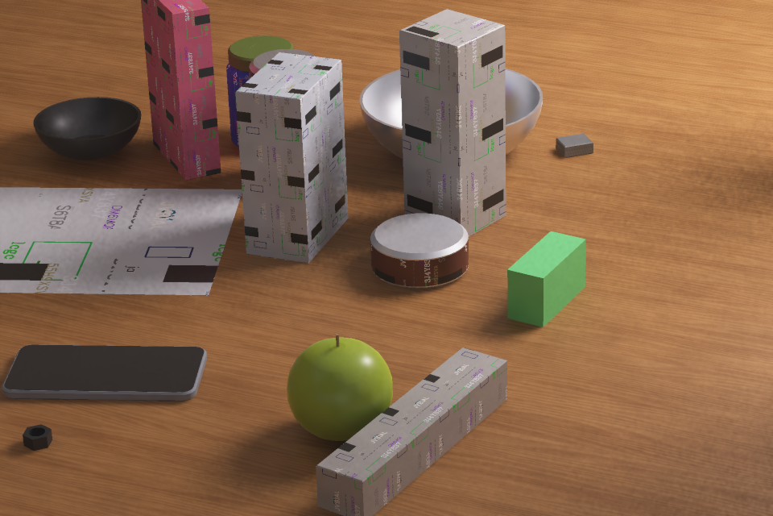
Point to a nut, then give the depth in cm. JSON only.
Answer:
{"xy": [37, 437], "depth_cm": 162.4}

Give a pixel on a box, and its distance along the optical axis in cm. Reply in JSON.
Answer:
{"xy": [454, 118], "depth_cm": 186.3}

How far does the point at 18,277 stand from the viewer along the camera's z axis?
6.164 feet

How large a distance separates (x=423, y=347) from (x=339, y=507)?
247mm

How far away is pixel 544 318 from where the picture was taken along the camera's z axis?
177.1 centimetres

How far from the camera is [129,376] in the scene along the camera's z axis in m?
1.706

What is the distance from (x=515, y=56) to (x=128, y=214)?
0.522m

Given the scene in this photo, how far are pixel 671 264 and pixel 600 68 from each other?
17.59 inches

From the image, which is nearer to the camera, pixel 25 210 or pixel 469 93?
pixel 469 93

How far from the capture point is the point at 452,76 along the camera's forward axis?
1845 mm

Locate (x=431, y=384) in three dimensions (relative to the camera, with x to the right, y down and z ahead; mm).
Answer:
(35, 96, 1625)

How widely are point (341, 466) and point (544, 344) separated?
28.3cm

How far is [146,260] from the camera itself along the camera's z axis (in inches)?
74.81

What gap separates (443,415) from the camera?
5.212 feet

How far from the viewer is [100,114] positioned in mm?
2146

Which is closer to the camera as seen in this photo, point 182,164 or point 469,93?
point 469,93

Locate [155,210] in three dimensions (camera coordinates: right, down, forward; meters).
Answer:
(-0.214, -0.045, 1.991)

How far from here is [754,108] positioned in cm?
215.8

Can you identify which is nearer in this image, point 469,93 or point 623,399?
point 623,399
